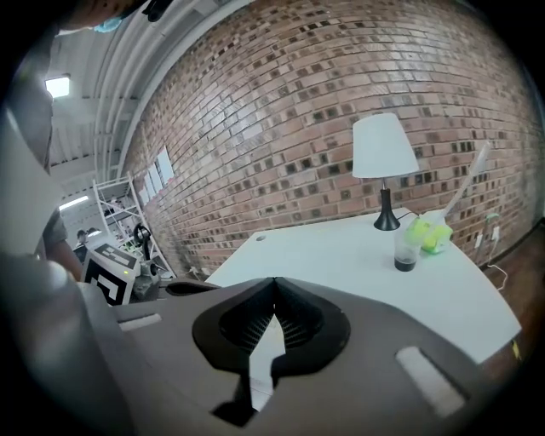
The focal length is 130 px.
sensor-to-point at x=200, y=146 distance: 69.9 centimeters
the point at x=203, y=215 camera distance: 89.8 centimeters
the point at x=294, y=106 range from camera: 46.4 centimeters
